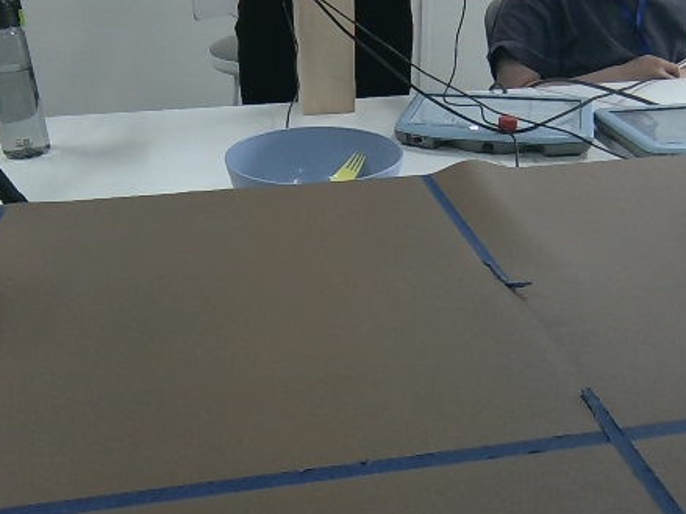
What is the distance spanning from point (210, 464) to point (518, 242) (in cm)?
32.6

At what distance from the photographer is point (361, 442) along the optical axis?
1.242 feet

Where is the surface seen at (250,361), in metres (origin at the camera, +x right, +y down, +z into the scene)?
(-0.057, 0.065, 0.448)

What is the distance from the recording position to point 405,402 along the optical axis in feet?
1.340

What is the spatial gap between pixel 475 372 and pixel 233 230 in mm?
271

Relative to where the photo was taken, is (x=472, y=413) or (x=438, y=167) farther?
(x=438, y=167)

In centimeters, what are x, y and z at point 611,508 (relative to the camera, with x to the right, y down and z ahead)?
(12.7, 11.9, 33.4)

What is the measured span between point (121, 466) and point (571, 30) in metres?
1.523

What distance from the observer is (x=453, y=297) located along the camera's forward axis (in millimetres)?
512

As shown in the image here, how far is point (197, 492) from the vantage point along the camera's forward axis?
0.349 meters

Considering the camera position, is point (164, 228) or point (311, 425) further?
point (164, 228)

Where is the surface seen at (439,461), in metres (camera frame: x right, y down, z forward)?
(0.049, 0.105, 0.365)

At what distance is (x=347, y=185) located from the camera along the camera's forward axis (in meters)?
0.706

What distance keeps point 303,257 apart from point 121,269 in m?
0.140

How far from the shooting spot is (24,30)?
106.0cm

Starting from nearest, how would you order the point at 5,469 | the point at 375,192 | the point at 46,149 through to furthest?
the point at 5,469, the point at 375,192, the point at 46,149

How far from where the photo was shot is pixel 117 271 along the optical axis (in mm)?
557

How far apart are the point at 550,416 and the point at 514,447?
0.114 feet

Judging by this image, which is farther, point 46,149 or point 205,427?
point 46,149

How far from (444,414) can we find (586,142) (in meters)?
0.756

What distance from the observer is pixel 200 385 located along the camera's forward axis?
42.6cm

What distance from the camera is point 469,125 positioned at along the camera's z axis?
1.108m

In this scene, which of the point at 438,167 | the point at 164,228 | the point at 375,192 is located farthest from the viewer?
the point at 438,167
